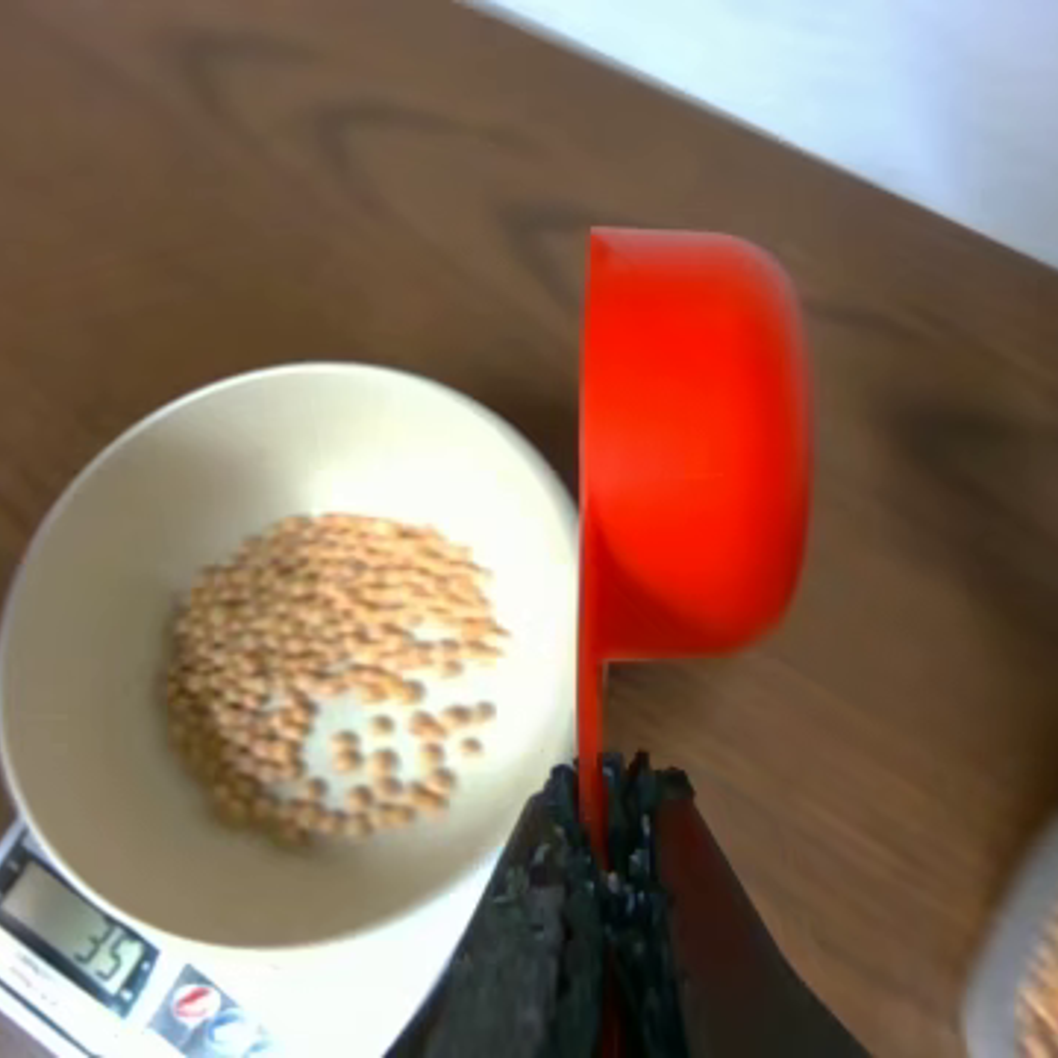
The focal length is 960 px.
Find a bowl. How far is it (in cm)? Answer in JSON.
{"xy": [312, 439], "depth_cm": 30.9}
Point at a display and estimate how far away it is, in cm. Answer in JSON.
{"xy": [57, 915], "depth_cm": 31.7}
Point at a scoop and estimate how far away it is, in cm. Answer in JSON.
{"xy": [692, 371], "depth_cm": 9.7}
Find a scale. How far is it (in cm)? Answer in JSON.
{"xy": [92, 983], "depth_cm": 31.1}
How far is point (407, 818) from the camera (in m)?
0.303
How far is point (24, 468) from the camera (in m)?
0.393
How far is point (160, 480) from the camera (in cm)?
29.7
